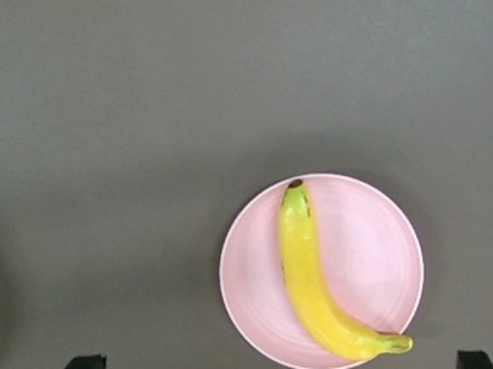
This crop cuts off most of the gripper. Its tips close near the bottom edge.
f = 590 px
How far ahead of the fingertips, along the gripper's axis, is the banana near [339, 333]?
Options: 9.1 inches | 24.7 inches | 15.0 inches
15.0 inches
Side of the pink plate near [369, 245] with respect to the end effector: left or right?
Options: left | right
right
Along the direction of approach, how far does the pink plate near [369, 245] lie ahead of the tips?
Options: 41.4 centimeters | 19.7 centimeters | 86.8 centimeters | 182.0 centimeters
41.4 centimeters
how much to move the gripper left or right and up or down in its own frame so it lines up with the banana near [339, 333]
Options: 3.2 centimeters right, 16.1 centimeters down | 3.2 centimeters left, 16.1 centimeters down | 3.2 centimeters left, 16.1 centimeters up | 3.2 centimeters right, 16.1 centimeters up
3.2 centimeters right, 16.1 centimeters down
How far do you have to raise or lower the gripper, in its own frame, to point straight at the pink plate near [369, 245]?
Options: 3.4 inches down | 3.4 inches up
3.4 inches down
